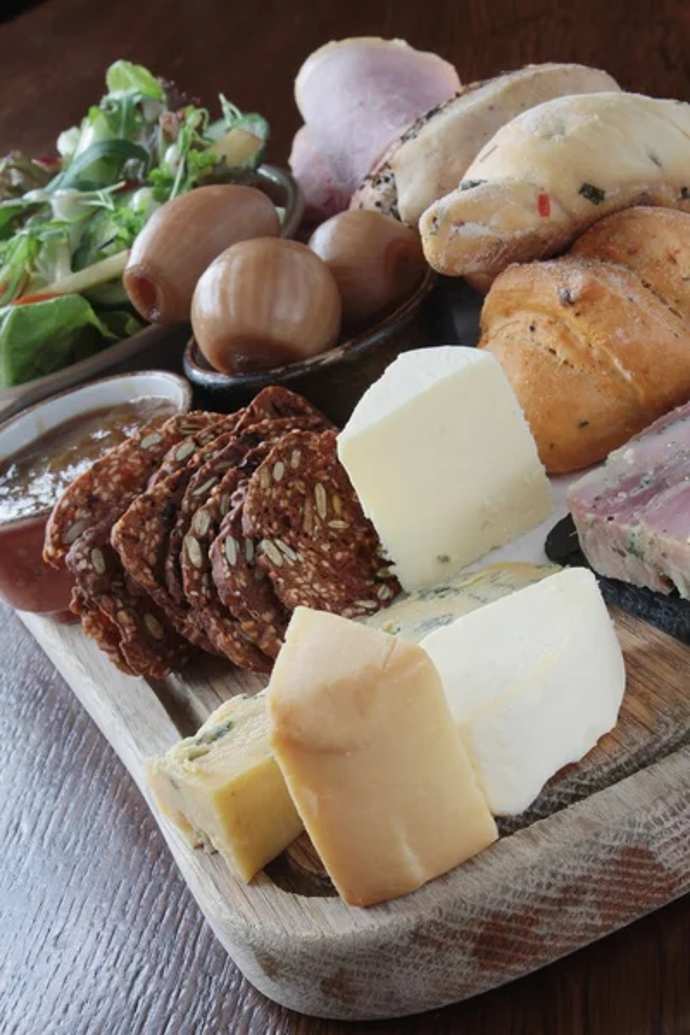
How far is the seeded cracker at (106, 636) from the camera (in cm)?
45.3
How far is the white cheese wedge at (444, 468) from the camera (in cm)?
43.4
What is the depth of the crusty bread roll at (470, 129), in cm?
53.6
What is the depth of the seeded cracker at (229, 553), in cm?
43.8
